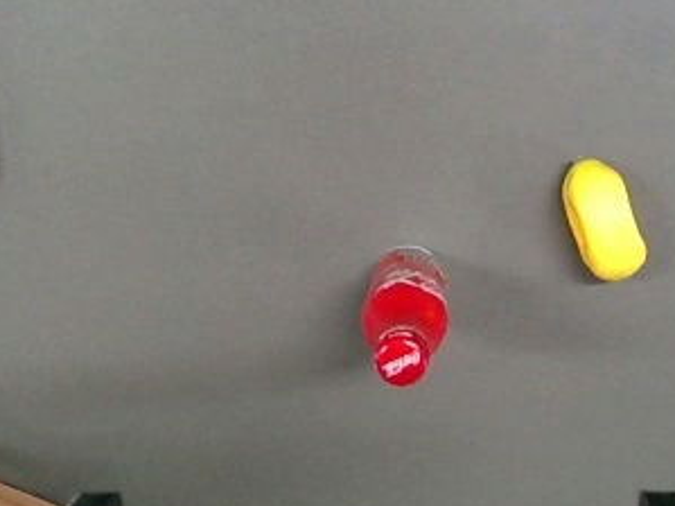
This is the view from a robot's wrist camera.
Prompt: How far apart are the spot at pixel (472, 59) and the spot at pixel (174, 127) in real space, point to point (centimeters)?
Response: 21.6cm

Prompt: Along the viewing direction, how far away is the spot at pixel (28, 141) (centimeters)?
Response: 63.7cm

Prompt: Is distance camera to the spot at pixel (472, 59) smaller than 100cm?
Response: yes

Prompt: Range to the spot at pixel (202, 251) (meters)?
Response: 0.641m

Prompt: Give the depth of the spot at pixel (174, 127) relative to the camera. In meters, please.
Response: 0.626m

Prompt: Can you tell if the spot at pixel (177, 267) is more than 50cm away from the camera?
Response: yes

